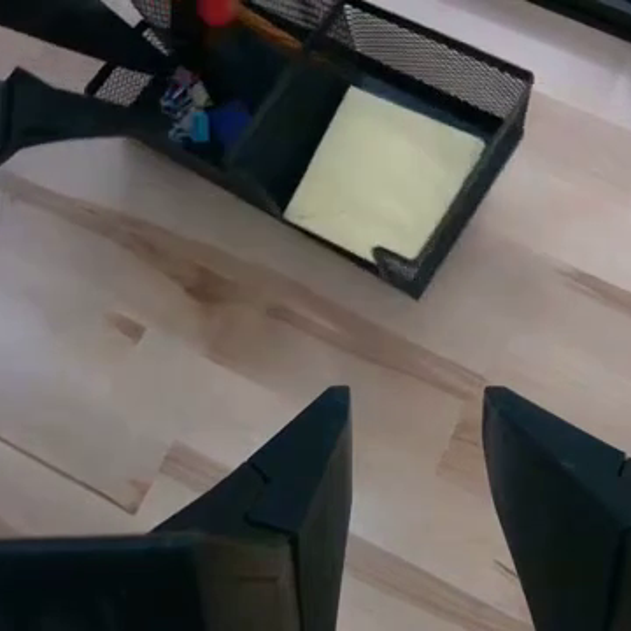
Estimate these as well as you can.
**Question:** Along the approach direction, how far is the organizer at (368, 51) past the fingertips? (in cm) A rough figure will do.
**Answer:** About 25 cm.

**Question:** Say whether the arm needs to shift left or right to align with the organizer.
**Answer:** Left.

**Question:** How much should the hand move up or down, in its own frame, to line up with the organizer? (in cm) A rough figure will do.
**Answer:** Up by 8 cm.

